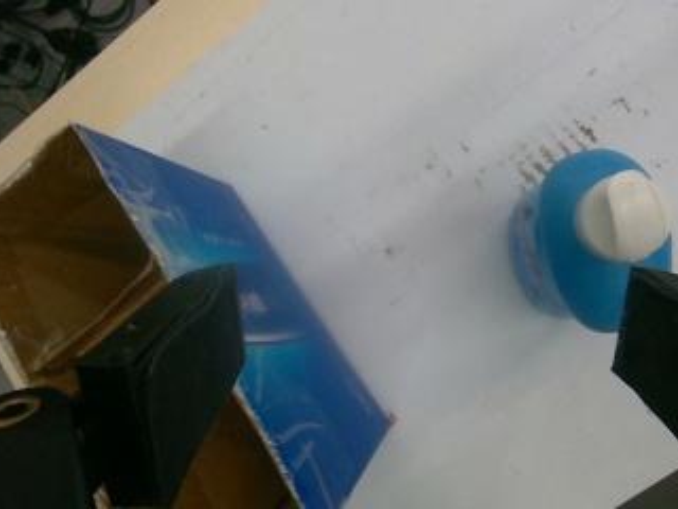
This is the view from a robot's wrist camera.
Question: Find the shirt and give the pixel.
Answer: not in this picture

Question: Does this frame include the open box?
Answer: yep

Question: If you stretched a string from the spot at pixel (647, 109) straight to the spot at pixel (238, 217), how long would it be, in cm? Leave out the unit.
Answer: 32.9

